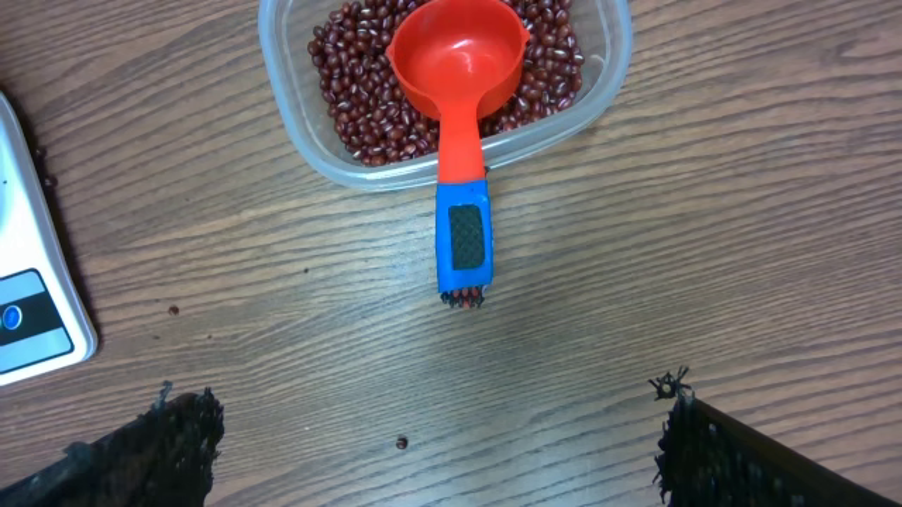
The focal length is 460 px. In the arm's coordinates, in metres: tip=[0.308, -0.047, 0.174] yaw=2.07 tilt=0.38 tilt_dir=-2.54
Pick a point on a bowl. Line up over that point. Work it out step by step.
Bowl: pixel (292, 78)
Where the gripper would land: (460, 294)
Error right in the picture ≈ -0.078 m
Error up in the picture ≈ 0.110 m
Picture right, in the arm's axes = (cos(yaw), sin(yaw)) = (cos(2.07), sin(2.07)) = (-0.479, 0.878)
Picture up, in the arm's axes = (-sin(yaw), cos(yaw)) = (-0.878, -0.479)
Move = error right × picture right + error up × picture up = -0.078 × (-0.479, 0.878) + 0.110 × (-0.878, -0.479) = (-0.059, -0.121) m
New position = tip + move = (0.308, -0.047) + (-0.059, -0.121) = (0.249, -0.168) m
Length of the move = √((-0.059)² + (-0.121)²) = 0.135 m
Lined up before moving (within 0.02 m)? 0.135 ≥ 0.02, so no
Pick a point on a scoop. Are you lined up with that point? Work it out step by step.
Scoop: pixel (455, 49)
Where the gripper would land: (460, 294)
Error right in the picture ≈ -0.003 m
Error up in the picture ≈ 0.135 m
Picture right, in the arm's axes = (cos(yaw), sin(yaw)) = (cos(2.07), sin(2.07)) = (-0.479, 0.878)
Picture up, in the arm's axes = (-sin(yaw), cos(yaw)) = (-0.878, -0.479)
Move = error right × picture right + error up × picture up = -0.003 × (-0.479, 0.878) + 0.135 × (-0.878, -0.479) = (-0.117, -0.067) m
New position = tip + move = (0.308, -0.047) + (-0.117, -0.067) = (0.191, -0.114) m
Length of the move = √((-0.117)² + (-0.067)²) = 0.135 m
Lined up (within 0.02 m)? 0.135 ≥ 0.02, so no
